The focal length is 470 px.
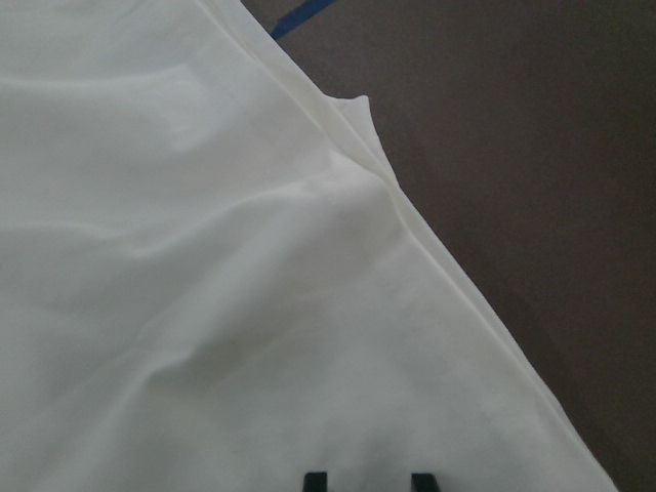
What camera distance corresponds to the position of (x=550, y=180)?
0.184m

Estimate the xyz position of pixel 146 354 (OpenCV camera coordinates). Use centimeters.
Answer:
(-6.8, 4.1, 17.7)

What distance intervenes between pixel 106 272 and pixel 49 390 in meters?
0.049

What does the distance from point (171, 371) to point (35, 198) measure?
0.344 ft

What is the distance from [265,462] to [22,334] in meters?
0.113

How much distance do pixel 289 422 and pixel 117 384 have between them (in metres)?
0.067

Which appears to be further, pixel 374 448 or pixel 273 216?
pixel 273 216

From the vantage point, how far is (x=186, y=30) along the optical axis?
0.236 meters

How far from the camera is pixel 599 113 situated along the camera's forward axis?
0.627 ft

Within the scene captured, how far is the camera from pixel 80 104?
21.8cm

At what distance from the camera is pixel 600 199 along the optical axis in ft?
0.587

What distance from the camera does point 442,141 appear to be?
7.79 inches

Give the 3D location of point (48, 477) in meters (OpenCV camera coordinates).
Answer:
(-0.101, 0.084, 0.170)

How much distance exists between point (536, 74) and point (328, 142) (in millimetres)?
94

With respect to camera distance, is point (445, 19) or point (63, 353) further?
point (445, 19)

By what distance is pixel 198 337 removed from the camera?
0.172 metres

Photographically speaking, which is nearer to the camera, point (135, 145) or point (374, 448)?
point (374, 448)

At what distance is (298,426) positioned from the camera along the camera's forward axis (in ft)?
0.527

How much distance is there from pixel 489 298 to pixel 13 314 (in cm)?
18.8

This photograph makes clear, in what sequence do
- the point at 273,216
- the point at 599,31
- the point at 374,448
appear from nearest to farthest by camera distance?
1. the point at 374,448
2. the point at 273,216
3. the point at 599,31

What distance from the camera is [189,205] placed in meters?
0.195

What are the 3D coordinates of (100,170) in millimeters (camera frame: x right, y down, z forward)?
(-100, -32, 207)

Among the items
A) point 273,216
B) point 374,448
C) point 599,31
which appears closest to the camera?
point 374,448
